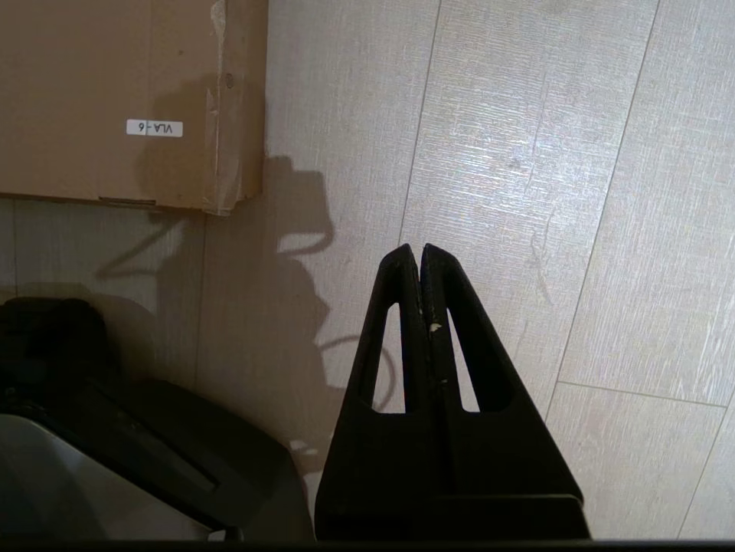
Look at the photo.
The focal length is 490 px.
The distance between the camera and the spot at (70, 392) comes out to 13.5 inches.
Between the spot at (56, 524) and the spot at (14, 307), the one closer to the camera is the spot at (56, 524).
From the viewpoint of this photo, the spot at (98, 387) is 14.7 inches away.
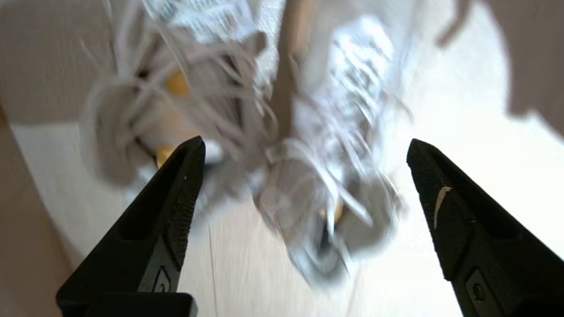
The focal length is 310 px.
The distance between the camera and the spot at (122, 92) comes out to 9.7 inches.
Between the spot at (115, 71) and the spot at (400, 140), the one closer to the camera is the spot at (115, 71).
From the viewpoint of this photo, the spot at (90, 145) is 10.6 inches away.
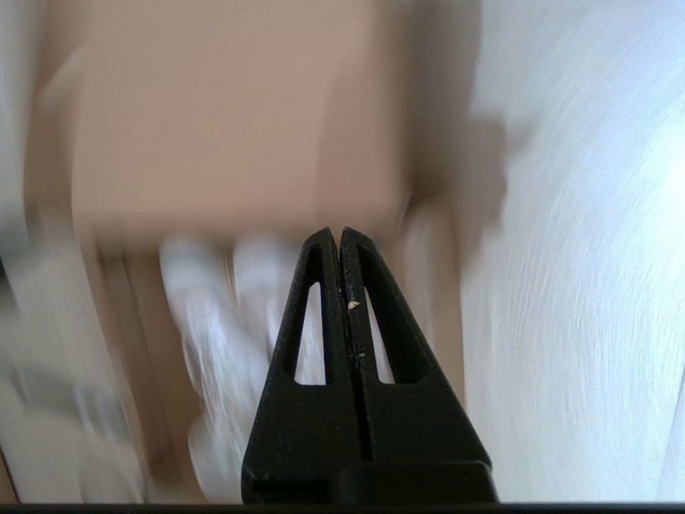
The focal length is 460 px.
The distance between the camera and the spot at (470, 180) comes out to 14.1 inches.
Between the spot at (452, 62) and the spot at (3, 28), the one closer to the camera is the spot at (452, 62).
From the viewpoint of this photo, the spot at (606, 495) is 15.3 inches away.
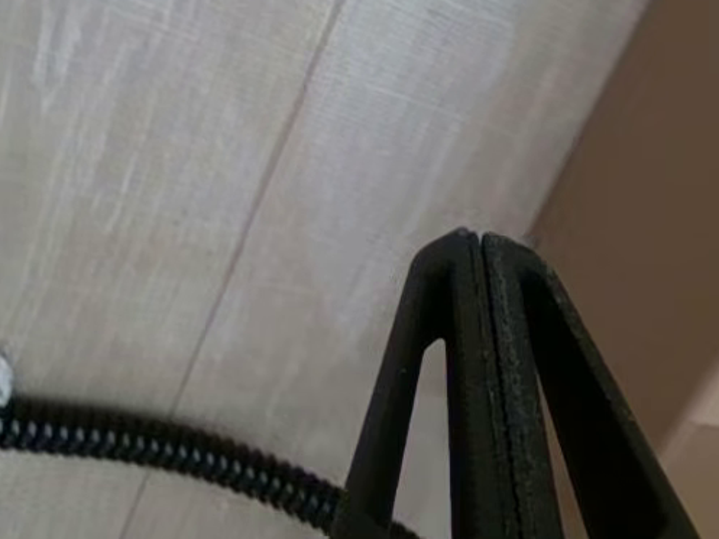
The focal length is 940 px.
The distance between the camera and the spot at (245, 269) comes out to 15.1 inches.
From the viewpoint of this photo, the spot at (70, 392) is 15.3 inches away.
